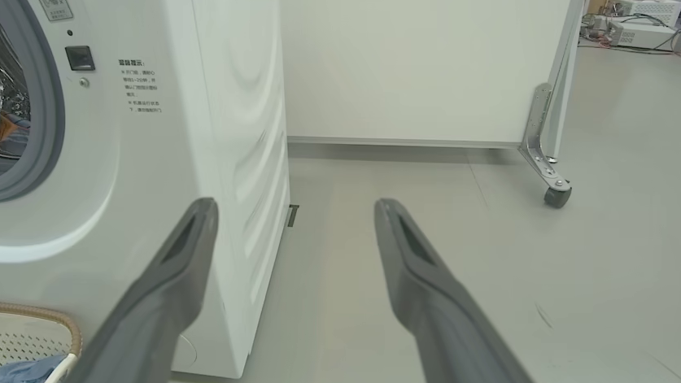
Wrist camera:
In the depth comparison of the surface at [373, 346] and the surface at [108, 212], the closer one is the surface at [108, 212].
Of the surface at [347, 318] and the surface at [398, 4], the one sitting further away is the surface at [398, 4].
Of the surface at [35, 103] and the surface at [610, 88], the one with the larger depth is the surface at [610, 88].
